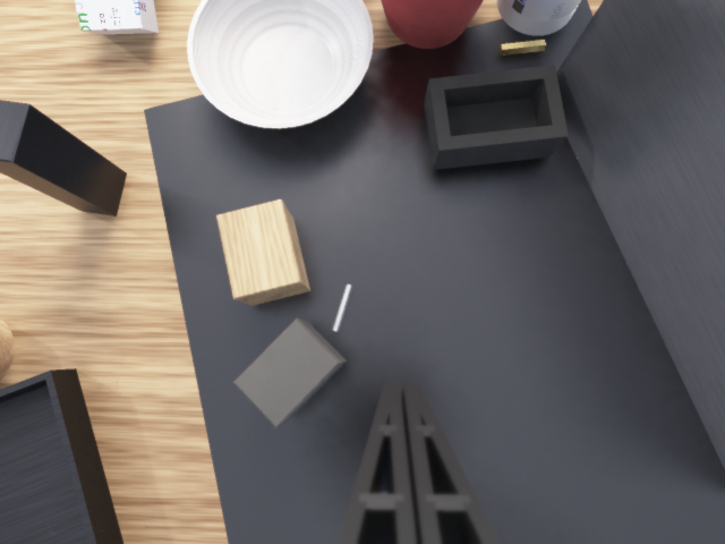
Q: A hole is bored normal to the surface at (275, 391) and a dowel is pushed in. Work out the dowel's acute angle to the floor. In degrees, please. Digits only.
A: 90
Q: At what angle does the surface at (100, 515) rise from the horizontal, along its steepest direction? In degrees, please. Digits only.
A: 90
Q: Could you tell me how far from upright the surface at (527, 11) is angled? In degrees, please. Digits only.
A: 0
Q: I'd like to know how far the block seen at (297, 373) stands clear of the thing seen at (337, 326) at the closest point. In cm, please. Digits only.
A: 0.7
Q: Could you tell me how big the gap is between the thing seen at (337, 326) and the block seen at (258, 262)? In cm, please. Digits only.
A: 2.1
